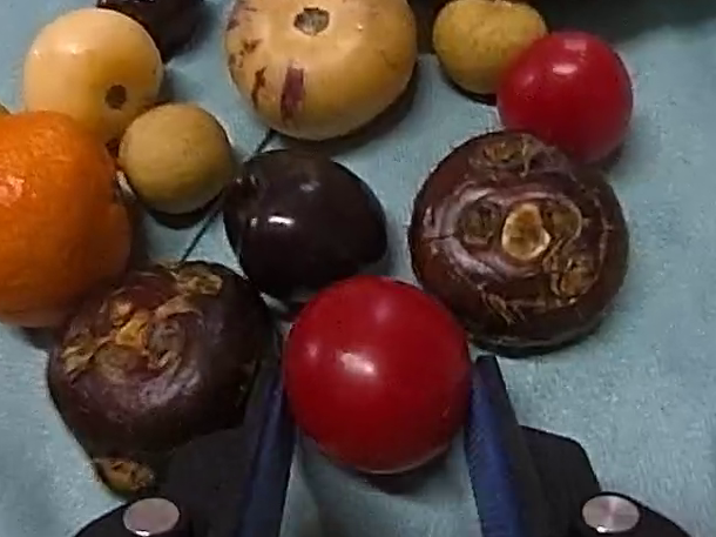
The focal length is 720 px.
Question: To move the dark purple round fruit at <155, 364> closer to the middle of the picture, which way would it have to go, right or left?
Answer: Right.

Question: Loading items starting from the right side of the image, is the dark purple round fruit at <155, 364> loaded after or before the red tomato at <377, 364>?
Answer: After.

